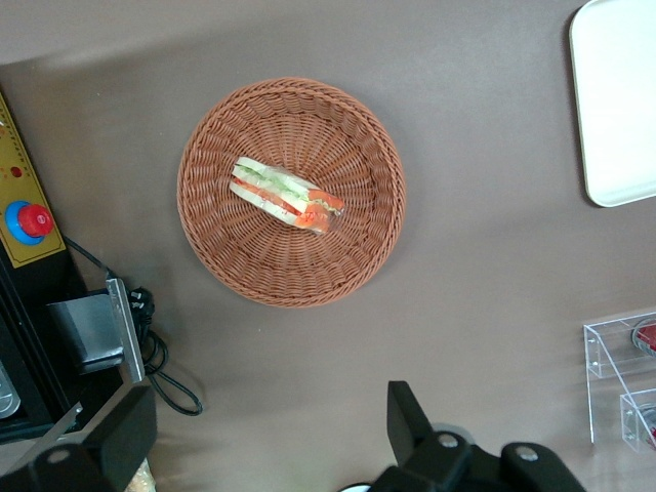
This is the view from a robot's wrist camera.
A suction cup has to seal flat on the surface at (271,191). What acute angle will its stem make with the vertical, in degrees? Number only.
45
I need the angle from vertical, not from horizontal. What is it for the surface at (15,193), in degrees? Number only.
4
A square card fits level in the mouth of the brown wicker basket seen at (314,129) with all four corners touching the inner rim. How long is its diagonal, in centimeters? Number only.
27.5
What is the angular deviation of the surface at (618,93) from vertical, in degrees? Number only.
89
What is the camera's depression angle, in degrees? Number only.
76
